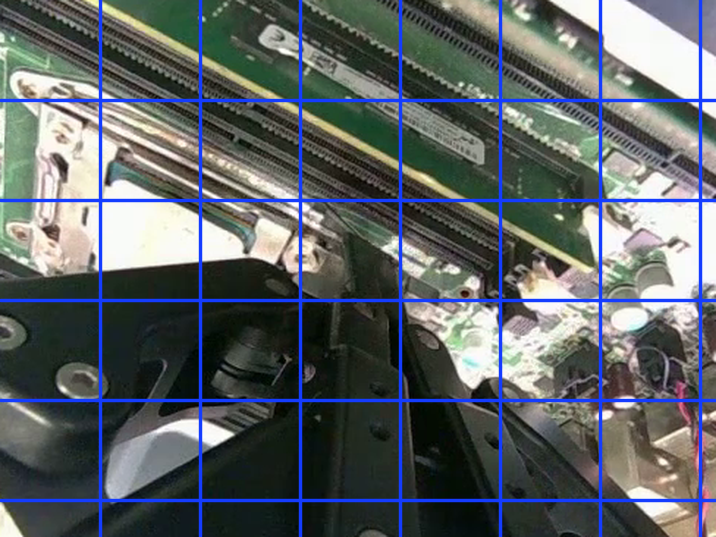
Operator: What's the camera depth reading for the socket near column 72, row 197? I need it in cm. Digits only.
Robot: 15.9
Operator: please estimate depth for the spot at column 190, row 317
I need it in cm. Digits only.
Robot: 9.4
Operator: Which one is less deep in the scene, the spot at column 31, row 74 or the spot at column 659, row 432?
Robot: spot at column 31, row 74
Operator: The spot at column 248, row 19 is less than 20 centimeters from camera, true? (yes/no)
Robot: Yes
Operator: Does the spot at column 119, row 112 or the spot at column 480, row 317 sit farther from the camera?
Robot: spot at column 480, row 317
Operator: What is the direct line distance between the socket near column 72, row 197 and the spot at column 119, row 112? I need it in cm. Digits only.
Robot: 3.2
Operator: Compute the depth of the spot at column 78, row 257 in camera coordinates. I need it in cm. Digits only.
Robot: 17.6
